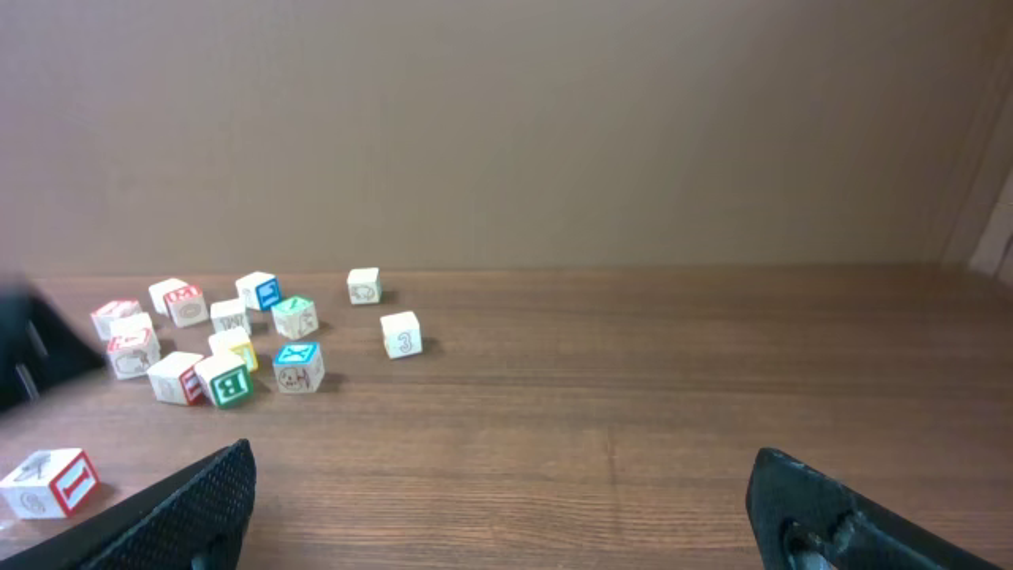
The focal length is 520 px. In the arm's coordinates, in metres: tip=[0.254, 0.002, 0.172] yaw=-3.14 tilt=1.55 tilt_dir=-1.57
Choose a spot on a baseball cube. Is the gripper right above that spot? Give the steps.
Baseball cube: pixel (48, 488)
Where the gripper would land: below the picture
Gap right in the picture ≈ -0.270 m
Gap up in the picture ≈ 0.143 m
Picture right, in the arm's axes = (cos(yaw), sin(yaw)) = (cos(-3.14), sin(-3.14)) = (-1.000, -0.002)
Picture up, in the arm's axes = (-sin(yaw), cos(yaw)) = (0.002, -1.000)
Move = gap right × picture right + gap up × picture up = -0.270 × (-1.000, -0.002) + 0.143 × (0.002, -1.000) = (0.270, -0.142) m
Goal = tip + move = (0.254, 0.002) + (0.270, -0.142) = (0.524, -0.140) m
Length of the move = √(0.270² + (-0.142)²) = 0.305 m
Lined up (within 0.02 m)? 0.305 ≥ 0.02, so no
